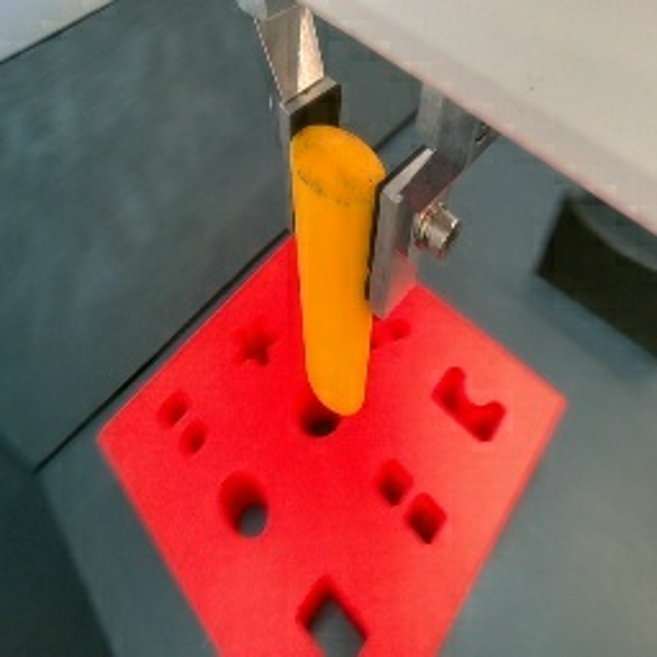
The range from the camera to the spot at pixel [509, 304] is 36.6 cm.
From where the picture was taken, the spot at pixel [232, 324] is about 31.8 cm away.
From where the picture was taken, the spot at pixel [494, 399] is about 27.0 cm away.
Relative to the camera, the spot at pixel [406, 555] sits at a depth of 23.0 cm.
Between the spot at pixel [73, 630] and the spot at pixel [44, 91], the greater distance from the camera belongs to the spot at pixel [44, 91].
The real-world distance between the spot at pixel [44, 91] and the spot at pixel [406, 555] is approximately 37.7 cm.
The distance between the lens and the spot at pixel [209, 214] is 38.7 cm.
